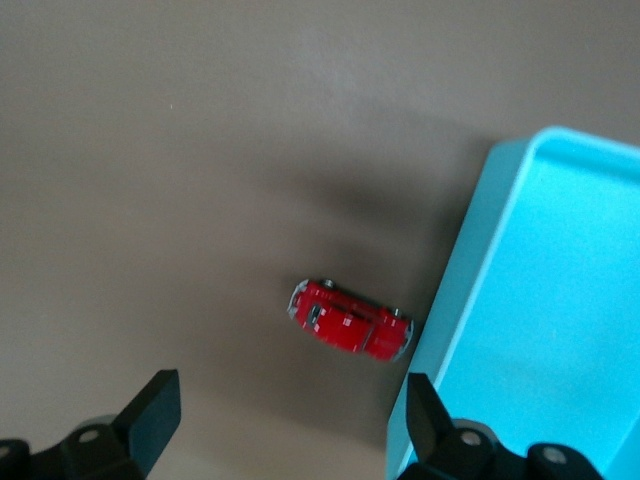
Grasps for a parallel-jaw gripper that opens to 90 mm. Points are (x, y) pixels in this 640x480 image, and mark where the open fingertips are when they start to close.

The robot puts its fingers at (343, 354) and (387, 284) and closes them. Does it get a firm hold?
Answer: Yes

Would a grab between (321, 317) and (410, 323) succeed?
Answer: No

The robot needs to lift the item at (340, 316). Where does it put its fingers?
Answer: [[334, 350], [364, 279]]

